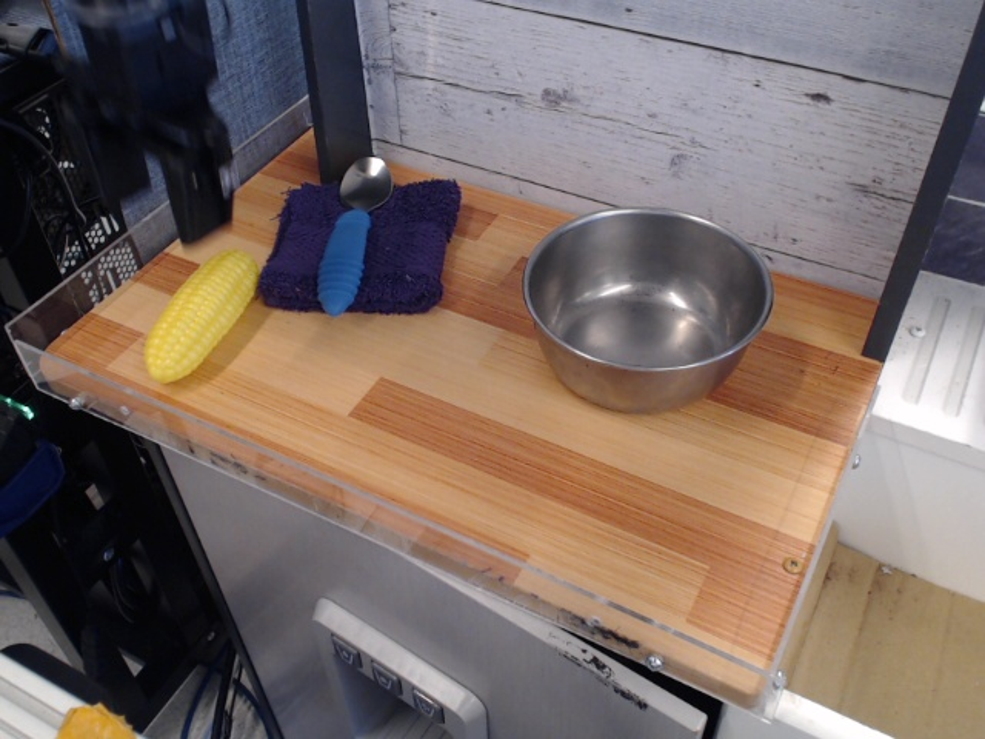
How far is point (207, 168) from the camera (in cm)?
40.3
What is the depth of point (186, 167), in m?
0.40
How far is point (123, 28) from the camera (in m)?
0.37
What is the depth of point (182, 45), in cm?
40.0
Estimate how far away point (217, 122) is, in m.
0.40
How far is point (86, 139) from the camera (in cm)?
43.0
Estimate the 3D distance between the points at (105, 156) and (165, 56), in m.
0.07
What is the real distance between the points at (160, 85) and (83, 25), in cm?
3.6
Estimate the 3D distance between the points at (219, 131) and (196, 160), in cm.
1.9
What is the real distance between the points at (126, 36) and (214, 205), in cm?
8.4
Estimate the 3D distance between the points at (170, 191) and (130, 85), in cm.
4.7
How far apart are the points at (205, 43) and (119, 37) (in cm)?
4.4
